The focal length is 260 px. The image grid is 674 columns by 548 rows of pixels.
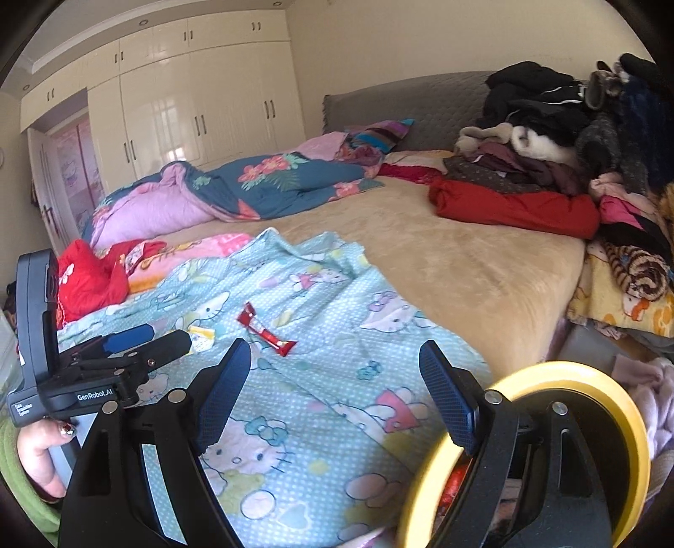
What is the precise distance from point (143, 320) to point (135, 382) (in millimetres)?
386

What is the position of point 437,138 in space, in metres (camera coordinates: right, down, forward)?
(0.579, -0.782, 1.235)

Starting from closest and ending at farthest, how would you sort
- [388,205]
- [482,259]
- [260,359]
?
[260,359] → [482,259] → [388,205]

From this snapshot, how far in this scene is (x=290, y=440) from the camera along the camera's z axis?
0.205 meters

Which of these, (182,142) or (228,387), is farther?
(182,142)

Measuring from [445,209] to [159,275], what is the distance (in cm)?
74.8

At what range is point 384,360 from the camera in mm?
266

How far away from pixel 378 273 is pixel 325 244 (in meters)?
0.219

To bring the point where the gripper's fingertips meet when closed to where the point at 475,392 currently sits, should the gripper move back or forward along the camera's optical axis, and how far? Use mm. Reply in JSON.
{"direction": "back", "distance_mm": 53}

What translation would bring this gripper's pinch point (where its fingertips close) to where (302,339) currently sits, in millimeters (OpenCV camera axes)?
(-44, 46, 205)

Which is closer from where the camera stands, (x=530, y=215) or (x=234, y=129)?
(x=530, y=215)

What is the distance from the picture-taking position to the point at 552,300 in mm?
352

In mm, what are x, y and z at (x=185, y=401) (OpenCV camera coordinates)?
(-51, 42, 70)

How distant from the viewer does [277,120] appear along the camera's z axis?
8.288ft

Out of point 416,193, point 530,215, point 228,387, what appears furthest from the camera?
point 416,193

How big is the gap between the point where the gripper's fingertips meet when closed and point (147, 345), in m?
0.139

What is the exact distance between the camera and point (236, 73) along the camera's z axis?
2011mm

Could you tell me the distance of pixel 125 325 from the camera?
0.387m

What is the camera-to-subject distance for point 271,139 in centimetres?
259.3

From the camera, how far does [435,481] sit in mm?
121

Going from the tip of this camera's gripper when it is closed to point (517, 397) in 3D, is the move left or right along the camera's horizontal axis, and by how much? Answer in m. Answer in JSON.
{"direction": "right", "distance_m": 0.160}

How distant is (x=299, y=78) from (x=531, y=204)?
2.948 metres

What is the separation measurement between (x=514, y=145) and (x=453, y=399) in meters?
0.836

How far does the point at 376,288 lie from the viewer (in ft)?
1.290

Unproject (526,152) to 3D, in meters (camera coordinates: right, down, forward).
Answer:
(0.567, -0.367, 0.542)

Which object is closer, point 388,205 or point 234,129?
point 388,205

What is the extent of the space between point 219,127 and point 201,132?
210 mm
